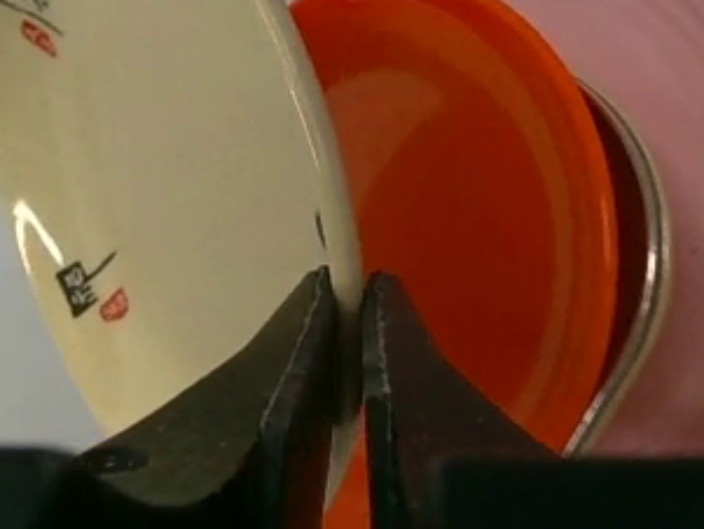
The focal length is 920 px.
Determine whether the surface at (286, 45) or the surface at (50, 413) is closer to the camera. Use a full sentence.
Of the surface at (286, 45) and the surface at (50, 413), the one in front from the camera's view is the surface at (286, 45).
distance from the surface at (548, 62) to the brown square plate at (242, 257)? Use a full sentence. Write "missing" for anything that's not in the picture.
missing
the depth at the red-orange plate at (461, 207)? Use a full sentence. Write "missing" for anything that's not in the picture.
The red-orange plate at (461, 207) appears at a camera distance of 21.7cm.
